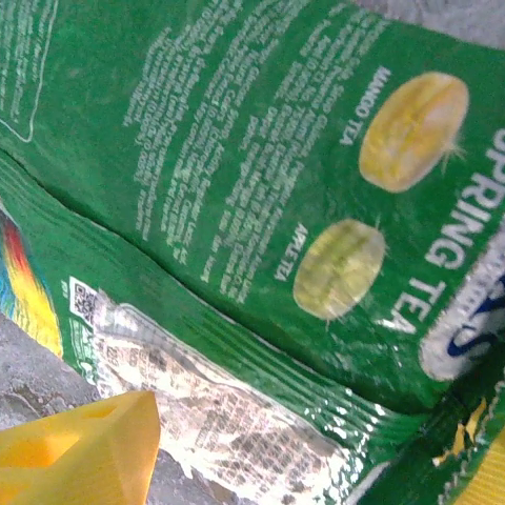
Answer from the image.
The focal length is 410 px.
You're looking through the wrist camera. How would you move to aim straight at the green packet @ (279, 215)? Give it in centimeters.
Jog 0.3 cm left and 5.0 cm up.
